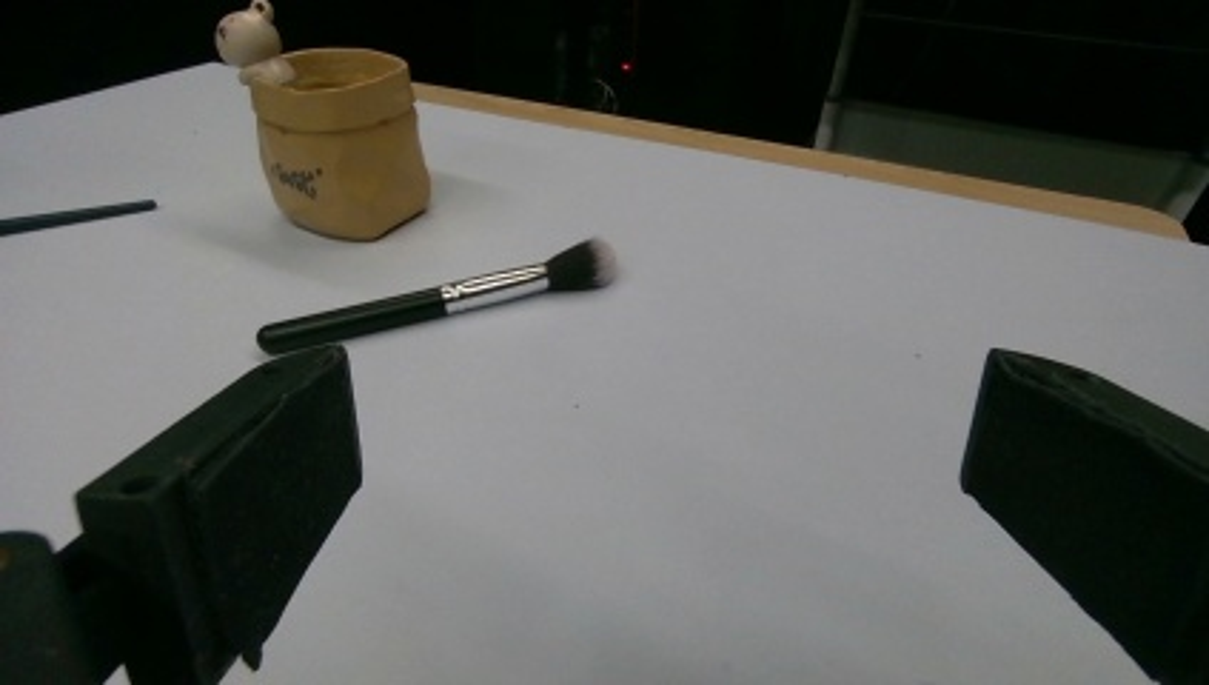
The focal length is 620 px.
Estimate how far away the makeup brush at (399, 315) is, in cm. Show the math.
Real size: about 14.7 cm
Endpoints: (268, 350), (615, 258)
Size in the image = sqrt((615 - 268)^2 + (350 - 258)^2) = 359 px
Distance = focal length * real size / size in the image = 620 * 14.7 / 359 = 25.4 cm
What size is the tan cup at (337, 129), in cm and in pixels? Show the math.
Real size: about 10.3 cm
Endpoints: (322, 49), (358, 237)
Size in the image = sqrt((358 - 322)^2 + (237 - 49)^2) = 191 px
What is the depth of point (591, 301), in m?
0.28
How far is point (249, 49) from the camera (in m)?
0.28
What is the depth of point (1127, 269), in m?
0.30
